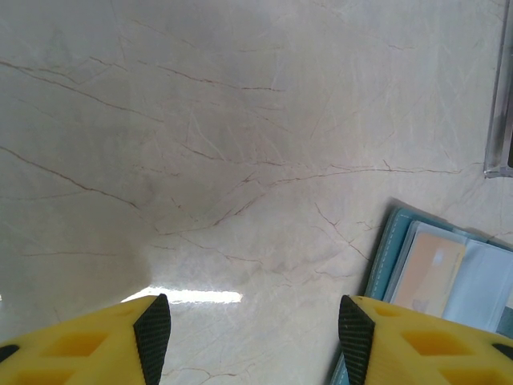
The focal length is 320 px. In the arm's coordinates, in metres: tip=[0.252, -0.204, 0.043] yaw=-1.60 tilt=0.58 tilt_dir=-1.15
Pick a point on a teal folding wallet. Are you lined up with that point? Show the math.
Teal folding wallet: at (481, 281)
Where the gripper would land: (216, 276)
Offset right in the image ≈ 0.176 m
Offset up in the image ≈ -0.045 m
Image right, in the arm's axes = (cos(yaw), sin(yaw)) = (cos(-1.60), sin(-1.60)) = (-0.029, -1.000)
Image up, in the arm's axes = (-sin(yaw), cos(yaw)) = (1.000, -0.029)
Move = offset right × image right + offset up × image up = 0.176 × (-0.029, -1.000) + (-0.045) × (1.000, -0.029) = (-0.050, -0.175) m
Goal = tip + move = (0.252, -0.204) + (-0.050, -0.175) = (0.202, -0.379) m
Length of the move = √((-0.050)² + (-0.175)²) = 0.182 m
Lined up (within 0.02 m)? 0.182 ≥ 0.02, so no
